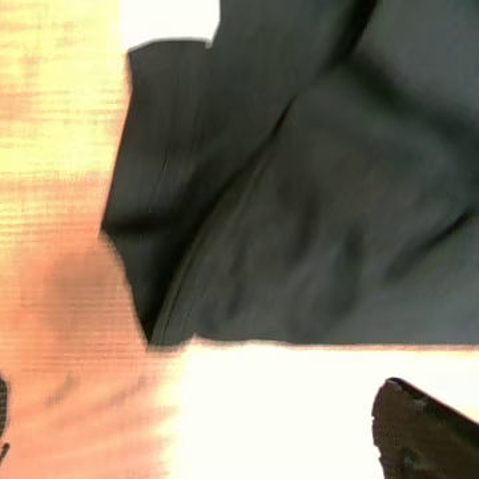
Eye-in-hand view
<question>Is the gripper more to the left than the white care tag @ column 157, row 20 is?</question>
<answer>No</answer>
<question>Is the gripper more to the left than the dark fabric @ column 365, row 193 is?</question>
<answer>Yes</answer>
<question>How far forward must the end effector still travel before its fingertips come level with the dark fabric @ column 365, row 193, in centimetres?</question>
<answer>8.5 centimetres more.</answer>
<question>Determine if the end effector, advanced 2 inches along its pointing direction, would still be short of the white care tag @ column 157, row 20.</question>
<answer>Yes</answer>
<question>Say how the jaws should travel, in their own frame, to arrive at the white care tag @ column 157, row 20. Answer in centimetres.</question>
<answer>Move the gripper 1.2 centimetres left, 7.5 centimetres up and 10.3 centimetres forward.</answer>
